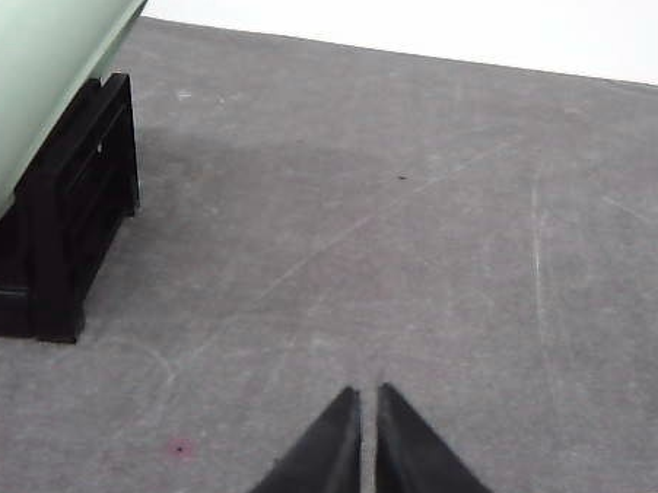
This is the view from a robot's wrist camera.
### For this image, determine the depth of pixel (565, 137).
[a] 0.55 metres [b] 0.27 metres
a

### Give me the range from the camera to pixel (461, 339).
[a] 0.32 metres [b] 0.16 metres
a

### What's the z-distance of pixel (13, 104) from the camera?
[a] 0.21 metres [b] 0.11 metres
a

